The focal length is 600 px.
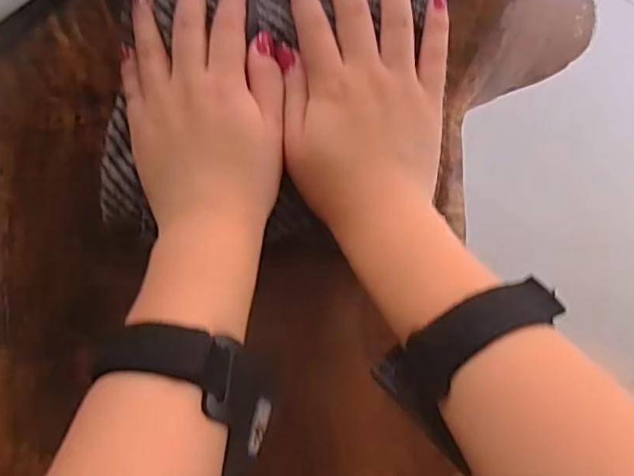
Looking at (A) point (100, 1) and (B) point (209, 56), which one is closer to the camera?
(B) point (209, 56)

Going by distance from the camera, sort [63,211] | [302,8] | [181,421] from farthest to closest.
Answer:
1. [63,211]
2. [302,8]
3. [181,421]

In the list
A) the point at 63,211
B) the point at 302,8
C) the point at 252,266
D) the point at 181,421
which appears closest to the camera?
the point at 181,421

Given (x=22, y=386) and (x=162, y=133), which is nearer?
(x=162, y=133)

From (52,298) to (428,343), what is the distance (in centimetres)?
23.4

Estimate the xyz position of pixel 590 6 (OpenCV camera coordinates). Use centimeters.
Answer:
(20.2, -17.3, 45.4)

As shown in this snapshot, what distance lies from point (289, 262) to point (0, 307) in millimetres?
183

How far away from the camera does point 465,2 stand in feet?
1.166

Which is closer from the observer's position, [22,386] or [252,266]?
[252,266]

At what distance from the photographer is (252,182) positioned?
0.294 m

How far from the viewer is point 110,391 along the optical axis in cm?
22.6

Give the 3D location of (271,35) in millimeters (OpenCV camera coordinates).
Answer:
(-26, -112, 324)

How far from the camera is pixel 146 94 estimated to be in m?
0.321

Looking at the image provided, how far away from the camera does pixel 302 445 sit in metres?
0.364

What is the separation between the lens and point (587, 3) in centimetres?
45.2

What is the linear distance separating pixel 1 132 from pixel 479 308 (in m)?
0.299

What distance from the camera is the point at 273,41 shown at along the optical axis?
1.068ft

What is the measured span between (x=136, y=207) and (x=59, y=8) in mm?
136

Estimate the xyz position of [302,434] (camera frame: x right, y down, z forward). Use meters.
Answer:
(-0.010, 0.119, 0.363)

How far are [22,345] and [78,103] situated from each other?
0.503ft

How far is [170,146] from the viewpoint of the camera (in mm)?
302

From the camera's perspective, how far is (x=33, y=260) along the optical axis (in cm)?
35.8

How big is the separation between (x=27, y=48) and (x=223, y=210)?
18.5 cm
